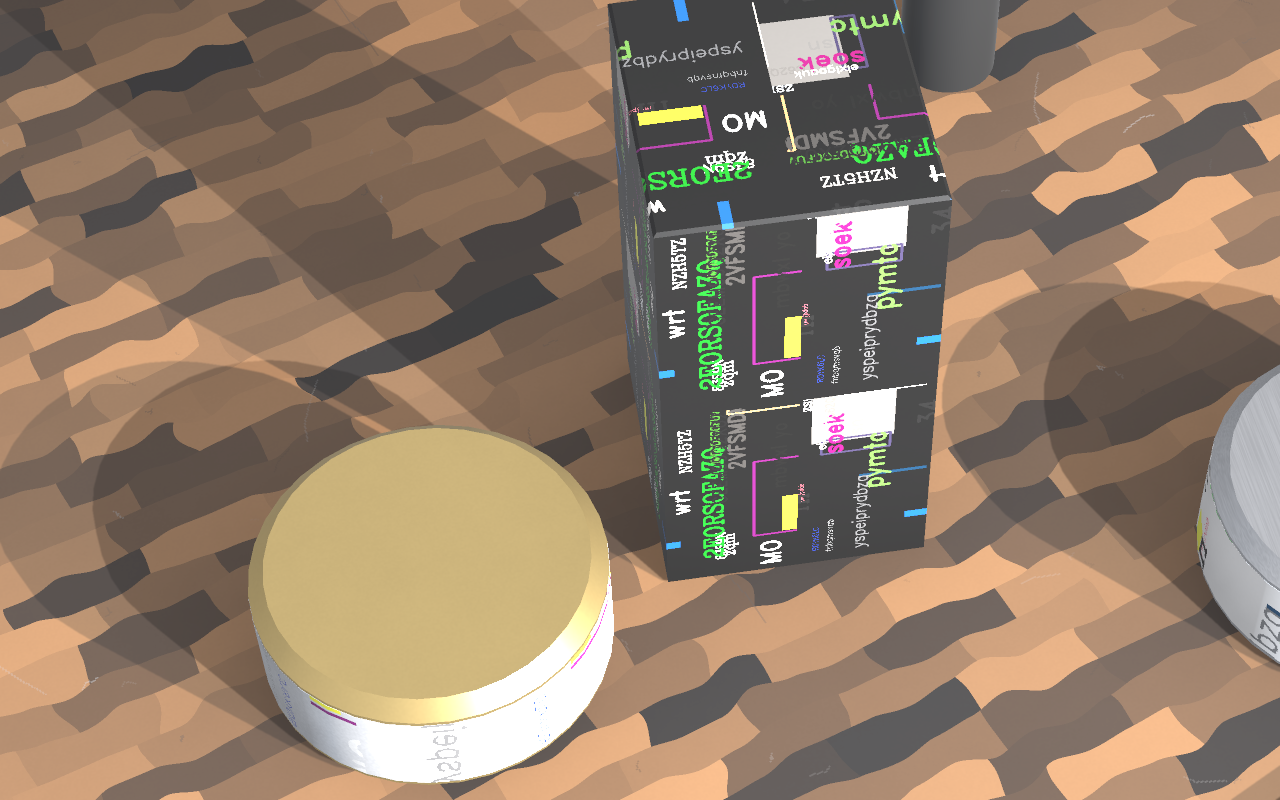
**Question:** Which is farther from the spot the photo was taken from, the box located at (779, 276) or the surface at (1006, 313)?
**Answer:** the surface at (1006, 313)

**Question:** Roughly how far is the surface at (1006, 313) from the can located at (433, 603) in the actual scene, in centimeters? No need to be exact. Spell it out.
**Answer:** nineteen centimetres

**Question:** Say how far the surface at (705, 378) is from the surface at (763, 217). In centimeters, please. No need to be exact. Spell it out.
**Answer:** five centimetres

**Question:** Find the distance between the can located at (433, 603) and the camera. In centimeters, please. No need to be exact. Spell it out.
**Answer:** sixty-five centimetres

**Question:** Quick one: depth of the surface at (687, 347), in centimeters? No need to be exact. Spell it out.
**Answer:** sixty-two centimetres

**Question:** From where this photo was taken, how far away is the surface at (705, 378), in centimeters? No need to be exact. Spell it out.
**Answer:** sixty-three centimetres

